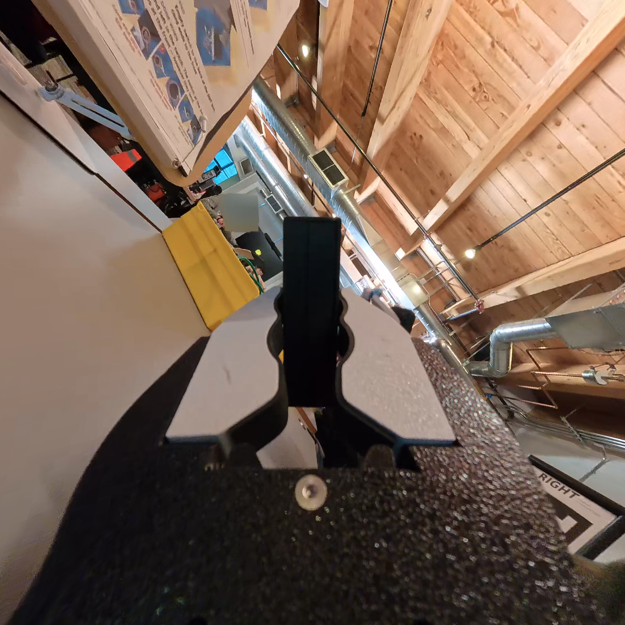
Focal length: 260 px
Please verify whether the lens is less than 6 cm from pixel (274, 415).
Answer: No
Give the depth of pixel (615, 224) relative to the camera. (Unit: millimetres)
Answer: Looks like 2102 mm.
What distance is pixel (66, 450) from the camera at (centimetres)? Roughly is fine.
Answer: It's 11 cm away.
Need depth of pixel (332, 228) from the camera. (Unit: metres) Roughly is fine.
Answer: 0.10 m or so.
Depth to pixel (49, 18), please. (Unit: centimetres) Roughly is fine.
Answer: 21 cm from the camera.
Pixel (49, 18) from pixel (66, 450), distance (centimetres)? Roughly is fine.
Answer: About 33 cm apart.
